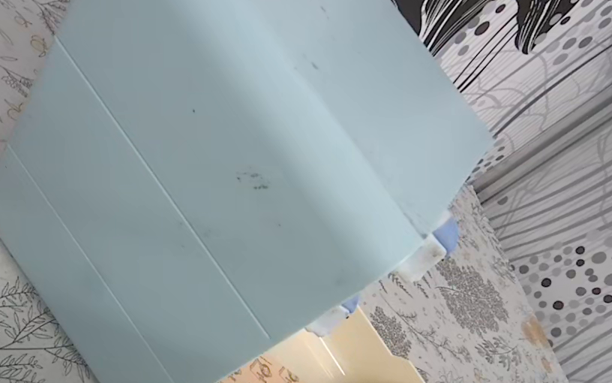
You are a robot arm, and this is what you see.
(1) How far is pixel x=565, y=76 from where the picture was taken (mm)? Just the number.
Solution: 795
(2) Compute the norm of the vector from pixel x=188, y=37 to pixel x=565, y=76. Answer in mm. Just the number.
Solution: 741
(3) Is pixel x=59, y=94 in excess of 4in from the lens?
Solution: yes
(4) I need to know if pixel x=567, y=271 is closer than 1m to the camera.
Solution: yes
